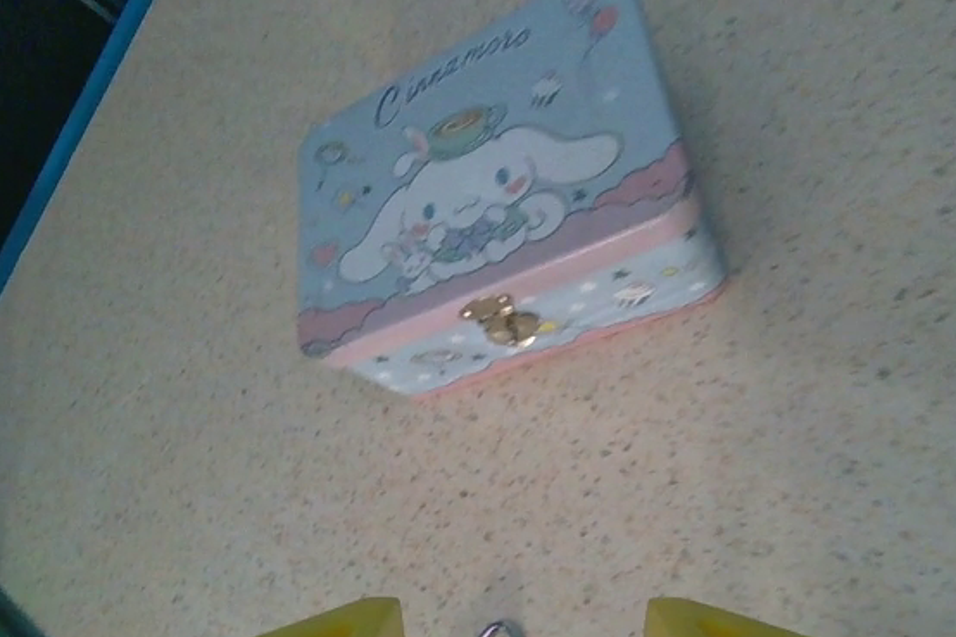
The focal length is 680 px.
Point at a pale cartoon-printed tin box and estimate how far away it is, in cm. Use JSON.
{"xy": [501, 213], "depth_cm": 25.8}
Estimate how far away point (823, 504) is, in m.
0.242
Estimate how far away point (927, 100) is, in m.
0.269
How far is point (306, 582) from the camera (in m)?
0.344
